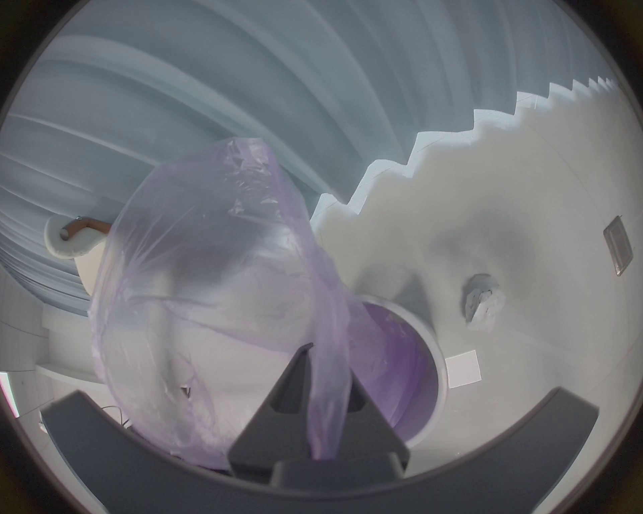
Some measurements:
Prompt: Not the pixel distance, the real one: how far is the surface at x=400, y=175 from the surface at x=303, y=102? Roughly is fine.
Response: 34 centimeters

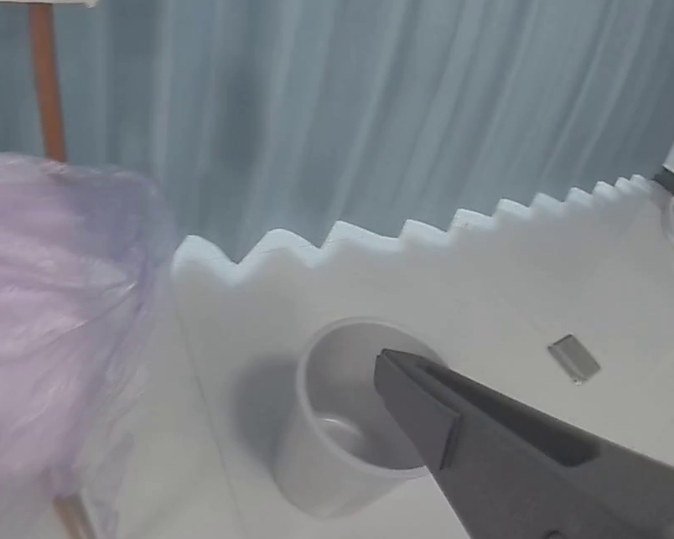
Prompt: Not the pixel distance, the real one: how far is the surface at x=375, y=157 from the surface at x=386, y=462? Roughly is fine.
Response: 64 centimeters

